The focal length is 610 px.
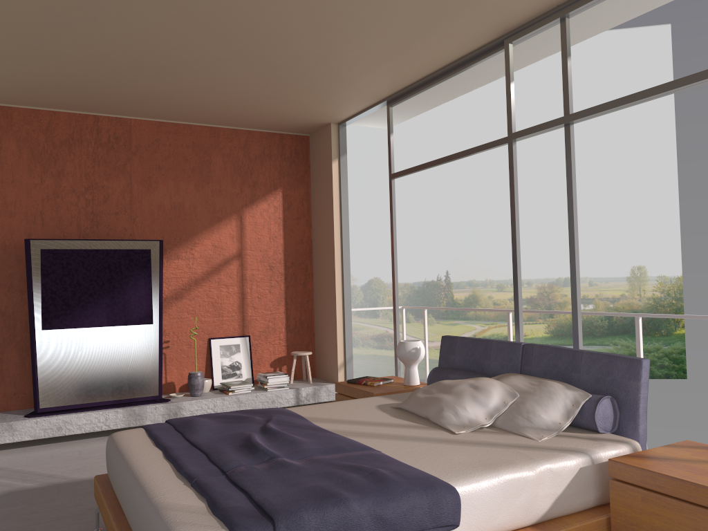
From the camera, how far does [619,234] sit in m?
22.2

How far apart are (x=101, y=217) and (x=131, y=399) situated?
1842 millimetres

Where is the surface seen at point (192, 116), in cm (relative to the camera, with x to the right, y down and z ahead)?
(-169, -156, 641)

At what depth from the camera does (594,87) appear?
883 inches

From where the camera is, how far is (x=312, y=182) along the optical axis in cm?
727

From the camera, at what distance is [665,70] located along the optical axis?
22.0 m

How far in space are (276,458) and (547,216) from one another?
70.6 ft

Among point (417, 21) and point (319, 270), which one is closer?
point (417, 21)

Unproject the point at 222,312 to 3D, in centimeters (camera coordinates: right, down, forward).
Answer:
(-144, 52, 673)

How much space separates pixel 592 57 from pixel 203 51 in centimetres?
2126

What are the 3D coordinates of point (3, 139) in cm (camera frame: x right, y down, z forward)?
(-331, -119, 579)

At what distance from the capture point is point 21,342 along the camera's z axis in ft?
19.0

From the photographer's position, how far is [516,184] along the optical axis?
446cm

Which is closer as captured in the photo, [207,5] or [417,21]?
[207,5]

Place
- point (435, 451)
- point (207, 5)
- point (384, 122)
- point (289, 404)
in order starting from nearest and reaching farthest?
point (435, 451) → point (207, 5) → point (289, 404) → point (384, 122)

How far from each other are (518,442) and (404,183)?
2114 cm

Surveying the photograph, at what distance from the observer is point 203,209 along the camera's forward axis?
667cm

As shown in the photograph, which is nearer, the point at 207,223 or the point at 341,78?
the point at 341,78

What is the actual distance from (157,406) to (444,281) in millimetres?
18298

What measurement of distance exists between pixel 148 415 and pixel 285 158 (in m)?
3.21

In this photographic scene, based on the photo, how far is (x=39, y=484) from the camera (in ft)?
14.3

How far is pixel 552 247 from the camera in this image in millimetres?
22591

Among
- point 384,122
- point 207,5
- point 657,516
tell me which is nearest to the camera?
point 657,516
